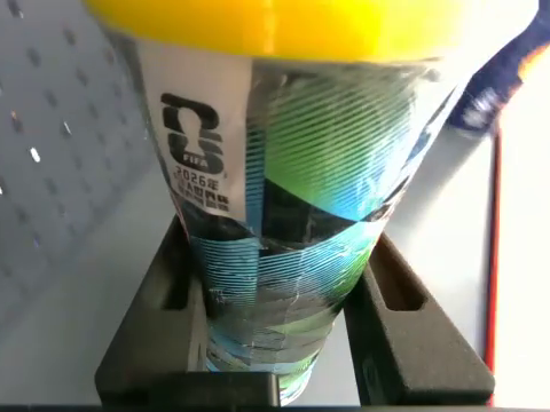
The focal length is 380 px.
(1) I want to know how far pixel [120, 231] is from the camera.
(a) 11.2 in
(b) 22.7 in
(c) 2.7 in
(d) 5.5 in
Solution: a
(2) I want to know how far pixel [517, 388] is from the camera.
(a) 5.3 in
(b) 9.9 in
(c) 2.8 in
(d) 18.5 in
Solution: b
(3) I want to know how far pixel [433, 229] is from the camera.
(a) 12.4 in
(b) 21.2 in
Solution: a
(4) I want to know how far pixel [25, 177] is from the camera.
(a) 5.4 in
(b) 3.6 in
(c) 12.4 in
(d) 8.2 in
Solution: d
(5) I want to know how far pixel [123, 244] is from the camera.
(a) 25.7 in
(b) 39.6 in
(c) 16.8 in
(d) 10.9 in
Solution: d
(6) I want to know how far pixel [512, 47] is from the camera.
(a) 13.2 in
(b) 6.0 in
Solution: a
